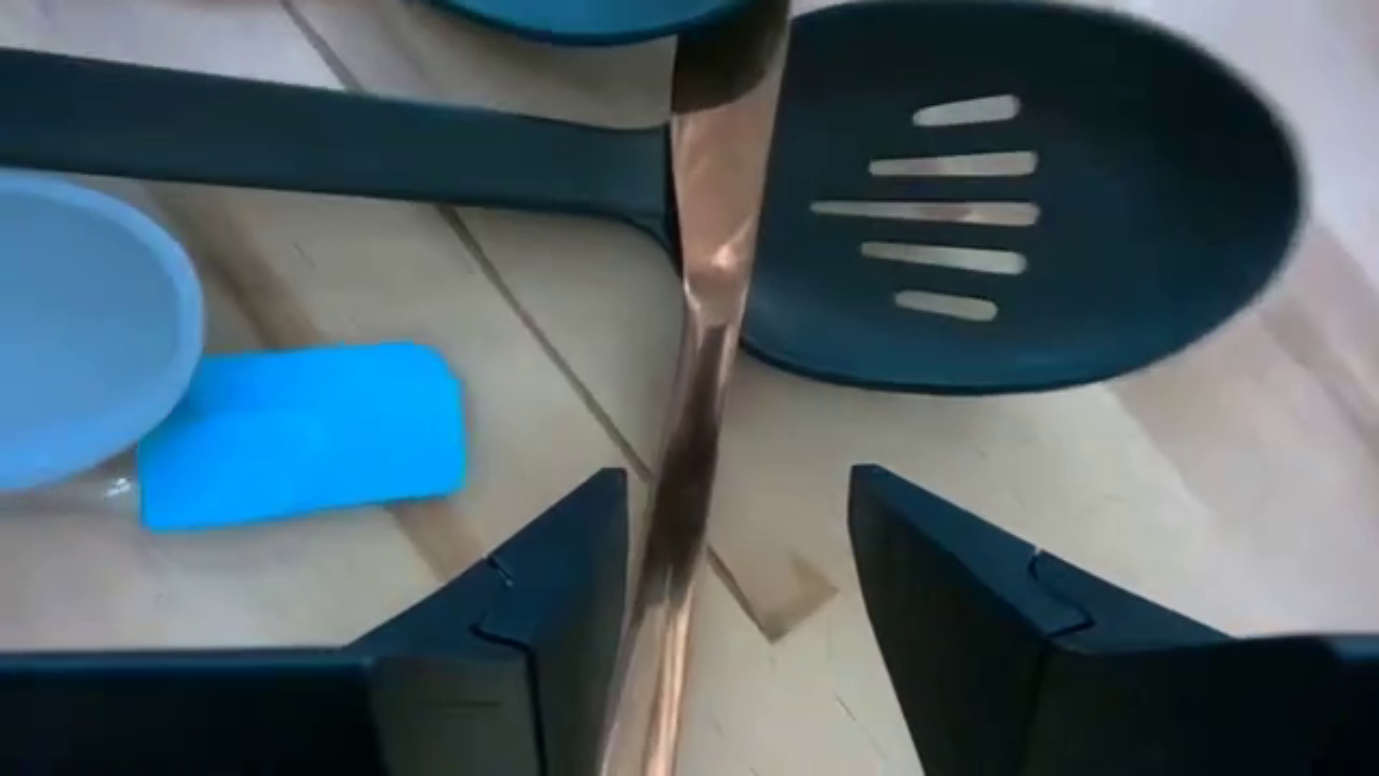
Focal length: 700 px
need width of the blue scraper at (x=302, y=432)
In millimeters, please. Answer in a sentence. The blue scraper at (x=302, y=432) is approximately 30 millimeters in width.
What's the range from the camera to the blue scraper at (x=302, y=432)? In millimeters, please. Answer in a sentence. Measured from the camera, the blue scraper at (x=302, y=432) is 132 millimeters away.
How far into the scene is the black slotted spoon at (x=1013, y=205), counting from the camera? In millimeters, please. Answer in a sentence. The black slotted spoon at (x=1013, y=205) has a depth from the camera of 133 millimeters.
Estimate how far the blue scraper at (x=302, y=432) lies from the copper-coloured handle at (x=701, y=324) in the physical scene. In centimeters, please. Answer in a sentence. Going straight from the copper-coloured handle at (x=701, y=324) to the blue scraper at (x=302, y=432) covers 7.8 centimeters.
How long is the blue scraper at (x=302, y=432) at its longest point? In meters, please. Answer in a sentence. At full length, the blue scraper at (x=302, y=432) measures close to 0.058 meters.
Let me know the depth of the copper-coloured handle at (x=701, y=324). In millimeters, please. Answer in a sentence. The z-distance from the camera to the copper-coloured handle at (x=701, y=324) is 130 millimeters.
